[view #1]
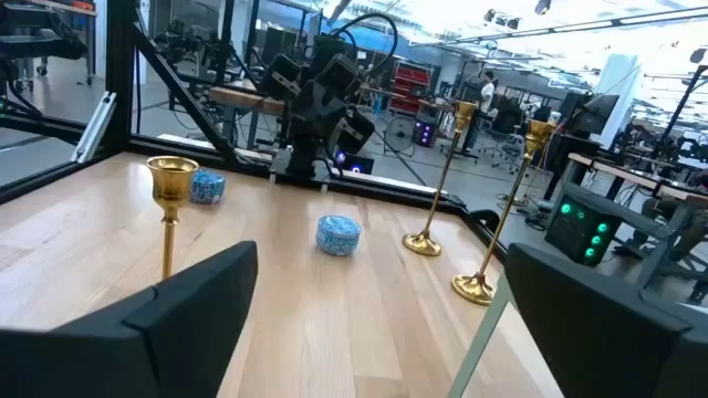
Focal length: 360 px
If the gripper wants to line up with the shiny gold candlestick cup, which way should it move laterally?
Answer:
Left.
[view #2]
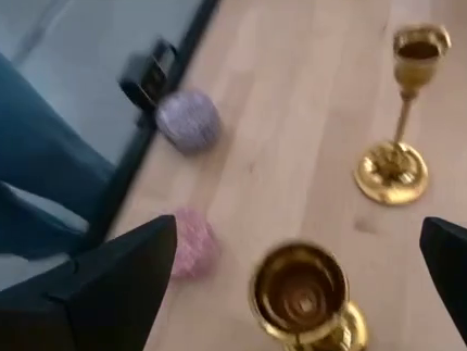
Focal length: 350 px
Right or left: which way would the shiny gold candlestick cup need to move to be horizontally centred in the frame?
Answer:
Left.
